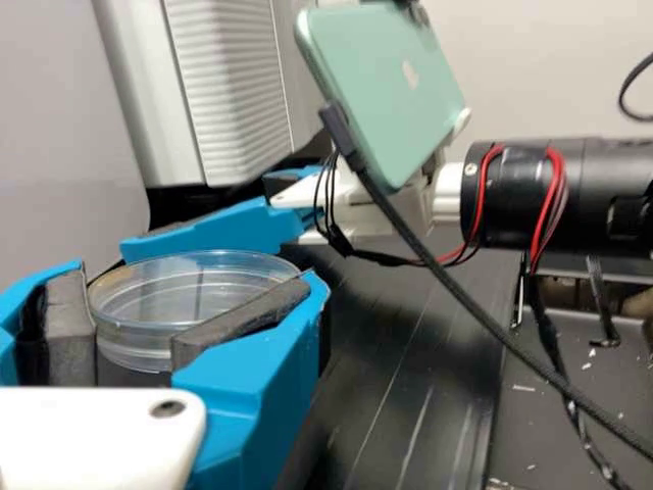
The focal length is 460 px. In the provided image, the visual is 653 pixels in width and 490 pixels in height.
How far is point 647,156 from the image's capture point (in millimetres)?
195

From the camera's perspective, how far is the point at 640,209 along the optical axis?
193 mm

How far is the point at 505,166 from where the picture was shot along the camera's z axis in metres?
0.220

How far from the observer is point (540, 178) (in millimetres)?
211

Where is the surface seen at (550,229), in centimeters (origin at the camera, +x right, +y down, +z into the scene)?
(10.3, -0.6, 20.9)

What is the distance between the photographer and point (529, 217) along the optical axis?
0.708ft

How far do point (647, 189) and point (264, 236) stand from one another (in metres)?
0.191

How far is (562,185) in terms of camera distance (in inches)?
7.97

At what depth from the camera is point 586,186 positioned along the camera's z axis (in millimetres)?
202

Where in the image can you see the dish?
(193, 296)

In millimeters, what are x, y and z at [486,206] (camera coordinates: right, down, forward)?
(79, -17, 224)

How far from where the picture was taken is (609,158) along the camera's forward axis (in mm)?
201
